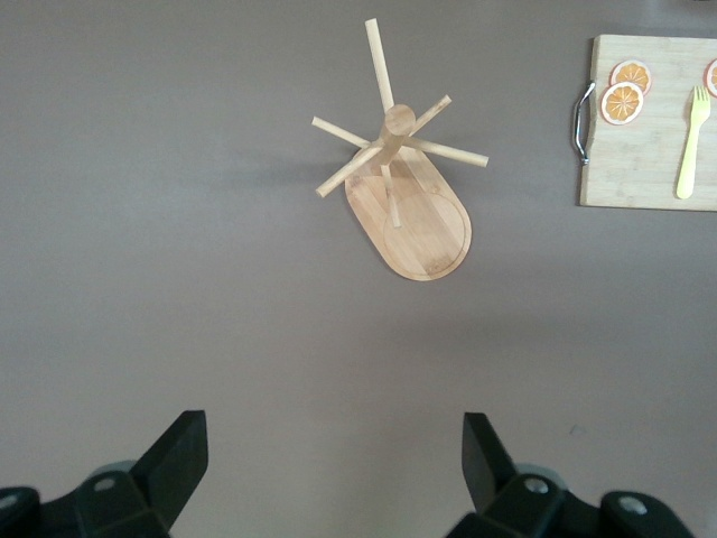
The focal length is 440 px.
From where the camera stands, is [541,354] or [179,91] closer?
[179,91]

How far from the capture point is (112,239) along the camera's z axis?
2.058ft

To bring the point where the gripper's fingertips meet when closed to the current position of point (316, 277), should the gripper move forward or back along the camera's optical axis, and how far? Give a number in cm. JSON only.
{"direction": "forward", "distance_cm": 48.0}

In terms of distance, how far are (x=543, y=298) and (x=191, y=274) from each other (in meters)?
0.530

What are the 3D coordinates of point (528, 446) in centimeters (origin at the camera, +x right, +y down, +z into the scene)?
(26.4, 27.5, 68.6)

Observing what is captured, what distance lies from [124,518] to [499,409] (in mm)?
659

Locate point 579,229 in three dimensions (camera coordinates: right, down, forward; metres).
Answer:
(0.327, -0.067, 0.650)

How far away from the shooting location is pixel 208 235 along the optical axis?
2.072 ft

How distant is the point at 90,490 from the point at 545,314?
2.155ft

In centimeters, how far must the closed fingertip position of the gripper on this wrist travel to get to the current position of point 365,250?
48.7

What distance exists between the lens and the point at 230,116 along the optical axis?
0.614 metres

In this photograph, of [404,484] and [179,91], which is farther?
[404,484]

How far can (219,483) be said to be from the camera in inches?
26.62

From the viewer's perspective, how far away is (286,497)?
682 millimetres

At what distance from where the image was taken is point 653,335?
67.2 centimetres

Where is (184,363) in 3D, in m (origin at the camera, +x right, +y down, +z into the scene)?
(-0.268, 0.135, 0.652)

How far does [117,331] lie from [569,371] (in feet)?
2.273

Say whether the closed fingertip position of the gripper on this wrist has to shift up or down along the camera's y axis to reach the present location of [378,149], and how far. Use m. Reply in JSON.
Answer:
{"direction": "up", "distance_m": 0.173}

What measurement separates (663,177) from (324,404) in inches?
23.83

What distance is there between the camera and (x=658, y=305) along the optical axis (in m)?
0.667

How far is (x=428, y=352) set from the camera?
663 mm

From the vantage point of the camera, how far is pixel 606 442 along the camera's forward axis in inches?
27.13

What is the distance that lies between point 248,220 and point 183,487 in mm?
528

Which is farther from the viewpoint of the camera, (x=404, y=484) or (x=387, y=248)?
(x=404, y=484)

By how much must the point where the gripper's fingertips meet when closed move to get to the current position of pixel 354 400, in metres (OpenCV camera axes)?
(-0.001, 0.133, 0.503)
